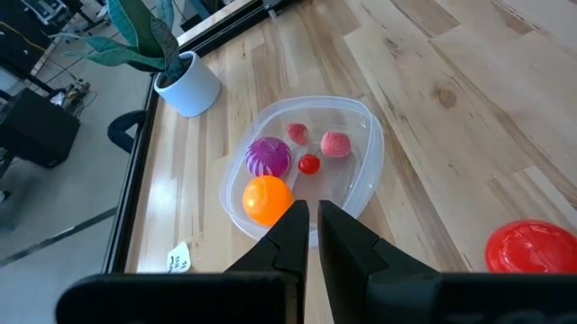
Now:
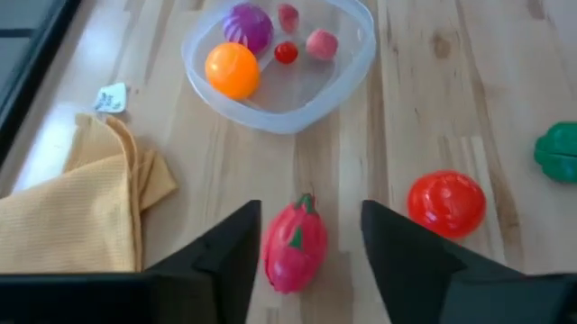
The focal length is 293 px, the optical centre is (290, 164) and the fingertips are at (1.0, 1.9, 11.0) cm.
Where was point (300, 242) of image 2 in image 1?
out of view
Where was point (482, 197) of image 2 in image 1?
[572, 239]
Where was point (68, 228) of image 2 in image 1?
out of view
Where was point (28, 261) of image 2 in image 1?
out of view
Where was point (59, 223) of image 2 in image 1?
out of view
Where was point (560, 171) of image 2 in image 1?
out of view
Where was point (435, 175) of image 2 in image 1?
[506, 229]
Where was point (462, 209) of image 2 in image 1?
[555, 260]
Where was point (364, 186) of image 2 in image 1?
[433, 261]
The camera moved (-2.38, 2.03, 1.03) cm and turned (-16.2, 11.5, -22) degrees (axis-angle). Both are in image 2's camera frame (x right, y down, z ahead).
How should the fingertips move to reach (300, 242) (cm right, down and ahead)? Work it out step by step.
In image 1: out of view, so can't triangulate
Estimated depth: about 20.4 cm
Right of the camera = (x - centre x) * depth / focal length = (300 - 290) * 20.4 / 293 = 0.7 cm
Down from the camera = (y - centre y) * depth / focal length = (242 - 164) * 20.4 / 293 = 5.4 cm
From the fingertips = (right, down, depth) - fingertips = (0.7, 5.4, 20.4) - (1.0, 1.9, 11.0) = (-0.3, 3.5, 9.4) cm
Would the fingertips close on that exact spot? no
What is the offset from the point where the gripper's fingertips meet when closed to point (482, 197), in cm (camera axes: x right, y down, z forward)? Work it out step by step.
In image 1: (572, 239)
Lens distortion: small
Corrected for the turn = (572, 239) rotated by (16.2, -11.5, 22) degrees = (440, 222)
Parallax in x = 440 - 482 = -42 px
Pixels from centre = 440 - 290 = 150 px
Depth = (focal length * move right - pixels from centre * move ahead) / parallax = (293 * (-2.38) - 150 * 1.03) / (-42) = (-697.34 - 154.5) / (-42) = -851.84 / (-42) = 20.3 cm
Right of the camera: about 13.5 cm
Down from the camera: about 2.3 cm
From the fingertips = (right, down, depth) - fingertips = (13.5, 2.3, 20.3) - (1.0, 1.9, 11.0) = (12.5, 0.4, 9.3) cm
Would the fingertips close on that exact spot? no
